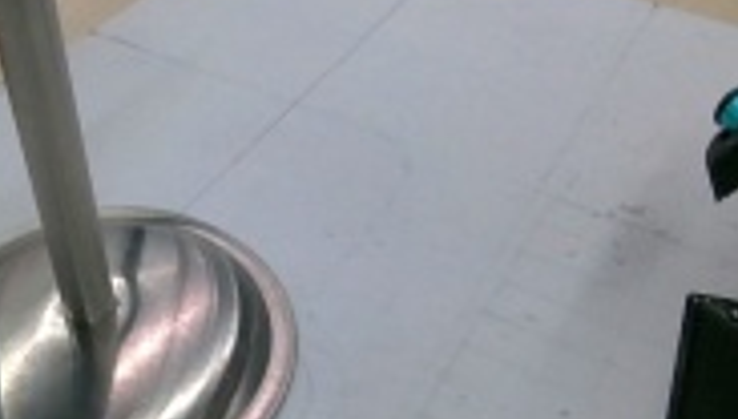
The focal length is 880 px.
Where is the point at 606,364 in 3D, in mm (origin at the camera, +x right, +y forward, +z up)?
(86, 332, -58)

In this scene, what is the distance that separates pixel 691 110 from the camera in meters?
0.46

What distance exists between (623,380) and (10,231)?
249 mm

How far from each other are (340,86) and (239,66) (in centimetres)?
5.4

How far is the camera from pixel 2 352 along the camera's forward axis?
0.30 m

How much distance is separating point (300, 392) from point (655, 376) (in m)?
0.13

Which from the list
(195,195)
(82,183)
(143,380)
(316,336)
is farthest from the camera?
(195,195)

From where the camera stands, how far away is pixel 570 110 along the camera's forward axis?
0.45 metres

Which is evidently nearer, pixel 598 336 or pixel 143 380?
pixel 143 380

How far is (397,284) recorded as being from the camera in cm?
35.3

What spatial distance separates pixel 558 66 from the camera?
483 mm

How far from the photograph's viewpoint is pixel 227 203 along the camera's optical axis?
14.99 inches

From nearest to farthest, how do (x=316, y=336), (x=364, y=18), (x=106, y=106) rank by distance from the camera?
(x=316, y=336) < (x=106, y=106) < (x=364, y=18)

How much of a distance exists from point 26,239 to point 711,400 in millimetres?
300

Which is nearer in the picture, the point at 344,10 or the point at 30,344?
the point at 30,344

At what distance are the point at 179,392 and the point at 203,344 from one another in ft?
0.08

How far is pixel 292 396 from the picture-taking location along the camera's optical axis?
1.005 ft

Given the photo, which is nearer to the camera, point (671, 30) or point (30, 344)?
point (30, 344)

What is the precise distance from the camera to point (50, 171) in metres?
0.26

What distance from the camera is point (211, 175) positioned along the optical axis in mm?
394

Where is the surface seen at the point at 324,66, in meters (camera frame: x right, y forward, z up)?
(-0.025, 0.466, 0.074)

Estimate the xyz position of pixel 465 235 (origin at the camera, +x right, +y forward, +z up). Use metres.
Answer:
(0.039, 0.378, -0.012)

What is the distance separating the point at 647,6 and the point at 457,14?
0.11m
